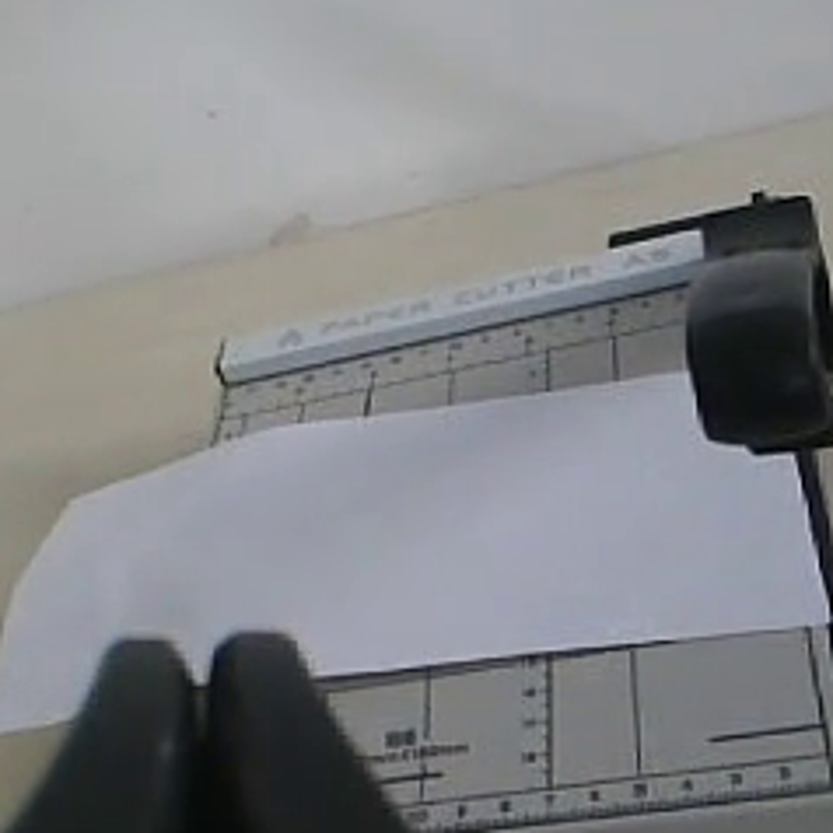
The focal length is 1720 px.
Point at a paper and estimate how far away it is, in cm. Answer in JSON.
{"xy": [575, 519], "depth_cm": 45.2}
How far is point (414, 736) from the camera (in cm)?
41.0
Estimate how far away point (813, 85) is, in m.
0.654
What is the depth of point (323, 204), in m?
0.727
